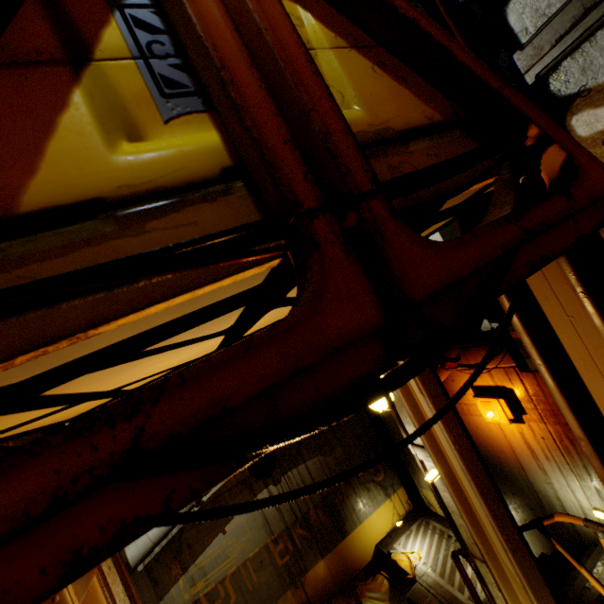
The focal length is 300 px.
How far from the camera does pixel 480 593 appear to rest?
6786 mm

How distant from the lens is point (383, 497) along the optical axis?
1001 cm

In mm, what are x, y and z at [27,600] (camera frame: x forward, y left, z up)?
(398, 361, -393)

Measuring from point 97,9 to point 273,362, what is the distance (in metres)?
0.99

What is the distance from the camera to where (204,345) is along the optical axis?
6.58ft

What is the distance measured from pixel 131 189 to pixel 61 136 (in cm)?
18

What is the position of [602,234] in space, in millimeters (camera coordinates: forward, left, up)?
(1696, -1686, 377)

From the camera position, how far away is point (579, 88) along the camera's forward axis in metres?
1.59

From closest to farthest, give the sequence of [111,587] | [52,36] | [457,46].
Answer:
[52,36] → [457,46] → [111,587]

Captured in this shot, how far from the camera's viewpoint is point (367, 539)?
9.50 meters

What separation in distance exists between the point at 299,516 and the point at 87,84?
10.8 metres

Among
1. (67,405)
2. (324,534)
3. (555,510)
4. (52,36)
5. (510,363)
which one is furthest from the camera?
(324,534)

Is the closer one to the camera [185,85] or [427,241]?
[427,241]

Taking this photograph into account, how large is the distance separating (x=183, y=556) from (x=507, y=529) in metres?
8.18

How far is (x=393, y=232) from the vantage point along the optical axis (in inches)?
27.5

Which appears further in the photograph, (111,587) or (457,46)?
(111,587)

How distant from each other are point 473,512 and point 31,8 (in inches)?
199

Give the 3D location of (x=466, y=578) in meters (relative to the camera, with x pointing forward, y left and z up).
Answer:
(5.99, -3.26, -5.47)

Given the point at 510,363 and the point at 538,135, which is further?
the point at 510,363

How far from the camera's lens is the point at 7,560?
1.32ft

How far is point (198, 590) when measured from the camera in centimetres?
778

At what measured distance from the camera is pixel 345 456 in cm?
994

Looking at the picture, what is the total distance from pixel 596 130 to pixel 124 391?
138 inches
